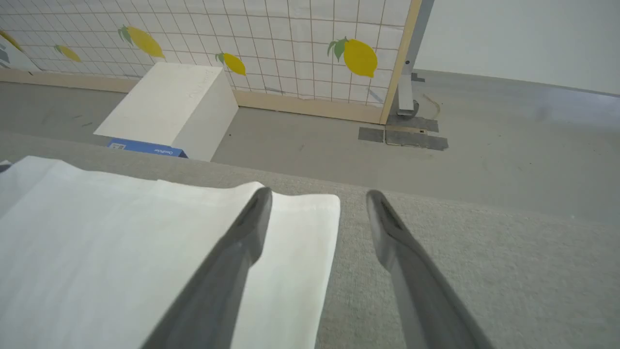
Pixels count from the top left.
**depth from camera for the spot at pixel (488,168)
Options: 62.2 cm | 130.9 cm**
62.2 cm

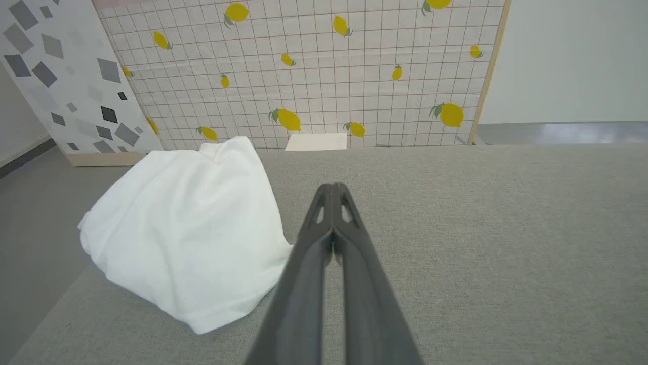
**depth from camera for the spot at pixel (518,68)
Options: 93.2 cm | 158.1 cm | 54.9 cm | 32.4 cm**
93.2 cm

